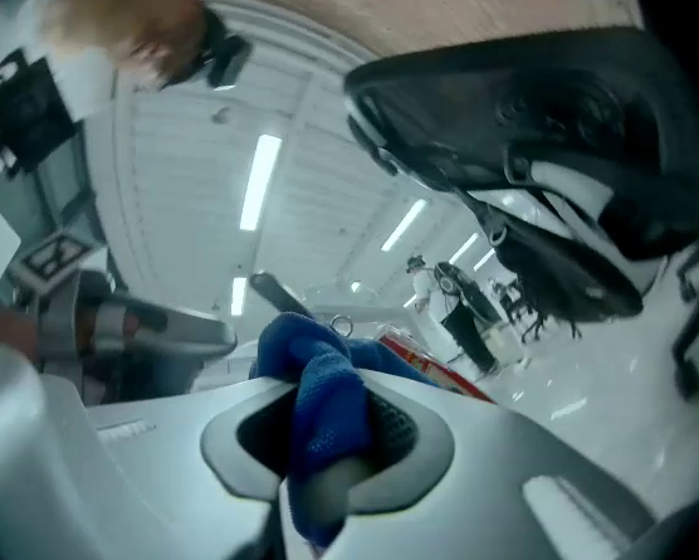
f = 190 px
Guess how far pixel [348, 269] is from the lens.
a. 4.1 metres
b. 1.9 metres
c. 0.4 metres
d. 0.8 metres
Answer:
a.
From where the camera sits, does pixel [229, 159] lie nearer than pixel [358, 229]?
a. No
b. Yes
Answer:
b.
please estimate depth for pixel [370, 233]
a. 12.4 metres
b. 3.5 metres
c. 6.6 metres
d. 1.9 metres
Answer:
b.
Not the pixel distance, the real one: how far is pixel [348, 269] from pixel [397, 162]?
a. 3.6 metres
b. 1.6 metres
c. 7.9 metres
Answer:
a.
How far away does pixel [289, 111] sit from the point where this was shot?
a. 0.4 metres
b. 1.6 metres
c. 0.2 metres
d. 0.8 metres
Answer:
b.
Would pixel [397, 162] be more than 0.21 metres from the camera in this shot?
a. No
b. Yes
Answer:
b.
